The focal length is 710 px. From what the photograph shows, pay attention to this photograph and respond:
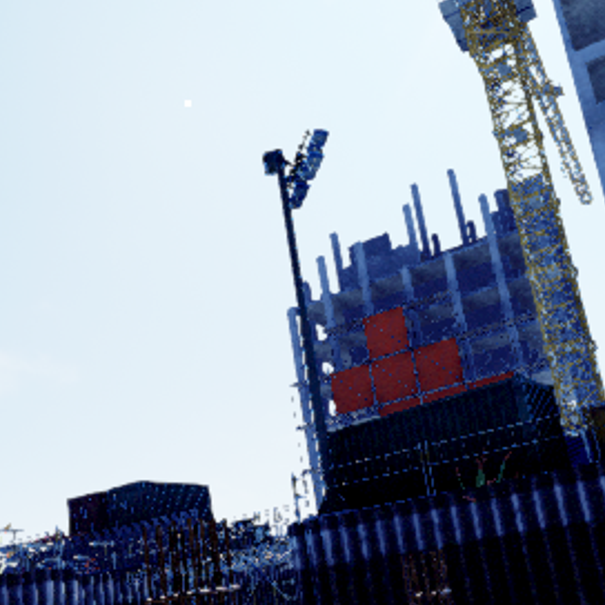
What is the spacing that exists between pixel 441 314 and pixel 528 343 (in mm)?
8025

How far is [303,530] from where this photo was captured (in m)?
18.4

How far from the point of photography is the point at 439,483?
18189 millimetres

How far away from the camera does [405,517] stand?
56.0ft

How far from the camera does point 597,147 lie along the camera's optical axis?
33.4 m

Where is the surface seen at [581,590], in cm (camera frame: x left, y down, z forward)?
(-613, 632, 1447)

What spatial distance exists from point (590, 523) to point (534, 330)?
45657mm

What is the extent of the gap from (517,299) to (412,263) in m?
10.9

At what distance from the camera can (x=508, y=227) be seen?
2694 inches

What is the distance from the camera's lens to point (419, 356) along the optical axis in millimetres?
58764

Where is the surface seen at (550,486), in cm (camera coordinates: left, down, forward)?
(-570, 424, 1551)

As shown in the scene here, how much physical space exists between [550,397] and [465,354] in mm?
39831

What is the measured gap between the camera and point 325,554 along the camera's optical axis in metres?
17.8

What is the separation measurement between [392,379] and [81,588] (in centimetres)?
3684

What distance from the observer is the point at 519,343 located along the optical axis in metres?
57.2

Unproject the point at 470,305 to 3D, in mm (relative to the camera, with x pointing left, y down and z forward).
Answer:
(-14966, 685, 62668)

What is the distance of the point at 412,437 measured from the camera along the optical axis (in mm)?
19018

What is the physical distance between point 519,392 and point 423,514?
388 cm
